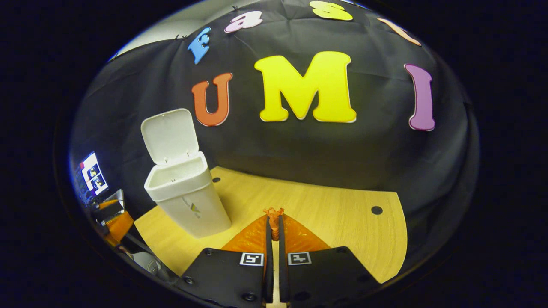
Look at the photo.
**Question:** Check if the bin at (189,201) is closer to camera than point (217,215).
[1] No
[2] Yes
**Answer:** 2

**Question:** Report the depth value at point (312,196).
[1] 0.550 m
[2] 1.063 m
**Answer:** 1

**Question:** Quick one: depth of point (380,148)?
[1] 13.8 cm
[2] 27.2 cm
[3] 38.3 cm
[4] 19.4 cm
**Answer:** 3

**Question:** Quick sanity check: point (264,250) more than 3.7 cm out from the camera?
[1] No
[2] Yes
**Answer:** 2

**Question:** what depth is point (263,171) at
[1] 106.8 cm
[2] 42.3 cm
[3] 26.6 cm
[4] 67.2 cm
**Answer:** 4

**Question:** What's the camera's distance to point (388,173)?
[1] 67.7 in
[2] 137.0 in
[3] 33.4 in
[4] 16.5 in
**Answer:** 4

